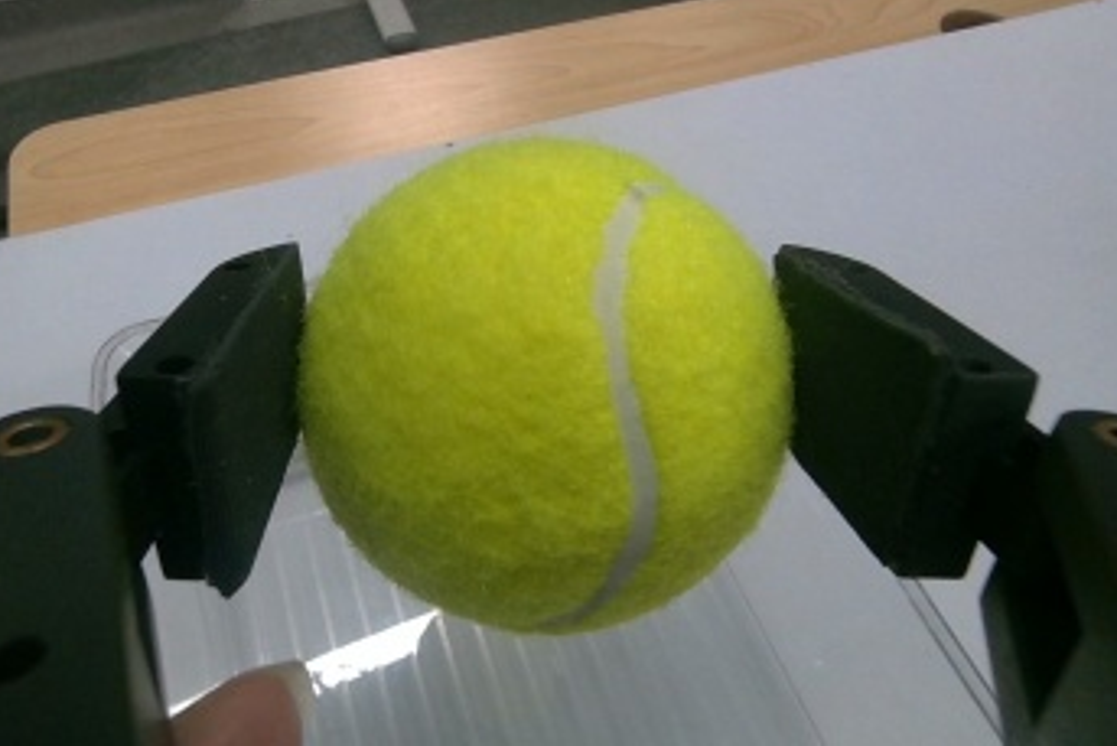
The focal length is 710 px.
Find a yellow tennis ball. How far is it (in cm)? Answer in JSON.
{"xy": [545, 386], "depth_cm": 8.1}
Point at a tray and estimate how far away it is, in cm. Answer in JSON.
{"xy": [568, 685], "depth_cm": 20.0}
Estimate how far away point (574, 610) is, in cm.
9.1
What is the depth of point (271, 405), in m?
0.094
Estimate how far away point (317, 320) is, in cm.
10.0
